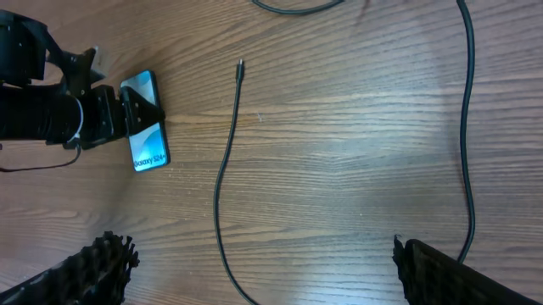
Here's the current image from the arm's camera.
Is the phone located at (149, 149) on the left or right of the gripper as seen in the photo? left
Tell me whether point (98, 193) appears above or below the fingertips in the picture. above
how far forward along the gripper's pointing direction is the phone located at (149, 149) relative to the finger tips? 0.327m
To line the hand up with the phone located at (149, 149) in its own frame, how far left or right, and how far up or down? left 0.193m, down 0.109m
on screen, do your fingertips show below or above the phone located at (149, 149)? below
